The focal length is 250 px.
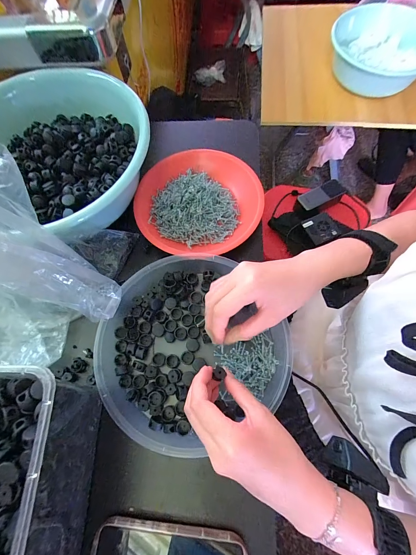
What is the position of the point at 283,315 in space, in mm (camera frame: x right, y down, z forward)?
(78, 40, 254)

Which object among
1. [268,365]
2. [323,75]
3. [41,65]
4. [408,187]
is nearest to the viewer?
[268,365]

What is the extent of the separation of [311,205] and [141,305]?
0.565 meters

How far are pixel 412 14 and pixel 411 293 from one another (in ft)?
3.894

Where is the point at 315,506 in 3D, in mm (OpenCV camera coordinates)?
(89, 190, 195)

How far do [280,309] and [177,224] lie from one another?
20.7 centimetres

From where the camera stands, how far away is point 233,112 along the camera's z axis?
1.281 m

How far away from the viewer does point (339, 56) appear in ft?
2.704

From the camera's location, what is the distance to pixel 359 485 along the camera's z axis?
0.234m

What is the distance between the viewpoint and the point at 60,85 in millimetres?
408

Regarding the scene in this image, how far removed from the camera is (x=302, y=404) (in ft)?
1.288

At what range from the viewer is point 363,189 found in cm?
141.0

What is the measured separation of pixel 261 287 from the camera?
0.754 feet

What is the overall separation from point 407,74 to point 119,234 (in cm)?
97.6

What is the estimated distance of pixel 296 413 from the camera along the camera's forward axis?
1.266ft

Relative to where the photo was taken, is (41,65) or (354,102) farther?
(354,102)

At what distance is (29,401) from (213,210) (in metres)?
0.318

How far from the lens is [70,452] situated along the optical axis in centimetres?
21.9

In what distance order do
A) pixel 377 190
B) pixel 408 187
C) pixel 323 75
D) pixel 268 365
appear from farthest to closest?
1. pixel 408 187
2. pixel 377 190
3. pixel 323 75
4. pixel 268 365

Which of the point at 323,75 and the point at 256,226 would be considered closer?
the point at 256,226

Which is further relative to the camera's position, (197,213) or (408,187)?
(408,187)

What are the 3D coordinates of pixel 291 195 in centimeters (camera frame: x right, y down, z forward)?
(25.0, -24.4, 76.2)

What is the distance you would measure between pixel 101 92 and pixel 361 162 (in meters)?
1.530
